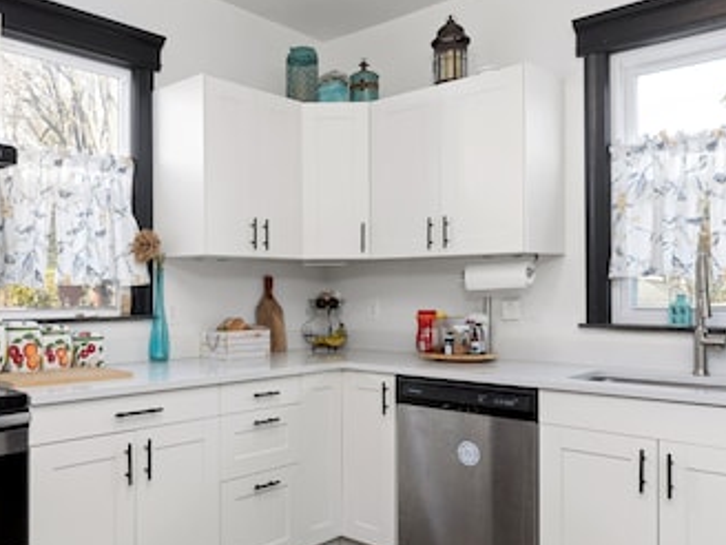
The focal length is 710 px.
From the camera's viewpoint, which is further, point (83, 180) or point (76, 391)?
point (83, 180)

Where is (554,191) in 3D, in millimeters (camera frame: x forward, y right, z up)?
(3306, 813, 349)

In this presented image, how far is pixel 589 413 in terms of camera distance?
103 inches

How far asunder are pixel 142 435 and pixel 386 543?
4.17 feet

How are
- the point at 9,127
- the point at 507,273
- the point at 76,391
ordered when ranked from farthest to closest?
the point at 507,273 > the point at 9,127 > the point at 76,391

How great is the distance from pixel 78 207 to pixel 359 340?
1.77m

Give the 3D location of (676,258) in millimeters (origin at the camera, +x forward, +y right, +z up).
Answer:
(3080, 1222, 52)

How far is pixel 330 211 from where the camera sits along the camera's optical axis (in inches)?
141

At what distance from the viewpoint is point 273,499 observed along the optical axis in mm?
2909

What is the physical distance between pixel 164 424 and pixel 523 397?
4.37ft

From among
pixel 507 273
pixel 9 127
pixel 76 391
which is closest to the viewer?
pixel 76 391

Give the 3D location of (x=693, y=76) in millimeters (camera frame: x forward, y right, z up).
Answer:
(3147, 1301, 782)

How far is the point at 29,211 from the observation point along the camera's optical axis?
2.74 metres

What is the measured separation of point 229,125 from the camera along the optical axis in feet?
10.4

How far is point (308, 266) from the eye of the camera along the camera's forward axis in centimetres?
407

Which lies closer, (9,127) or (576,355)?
(9,127)

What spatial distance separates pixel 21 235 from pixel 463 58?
6.95ft

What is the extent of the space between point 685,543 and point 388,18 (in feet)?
9.34

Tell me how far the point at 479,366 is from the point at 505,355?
15.3 inches

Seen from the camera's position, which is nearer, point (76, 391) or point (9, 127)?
point (76, 391)

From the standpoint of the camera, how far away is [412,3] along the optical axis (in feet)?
12.4

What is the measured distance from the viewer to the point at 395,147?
351 centimetres

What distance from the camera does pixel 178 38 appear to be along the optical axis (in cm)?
340
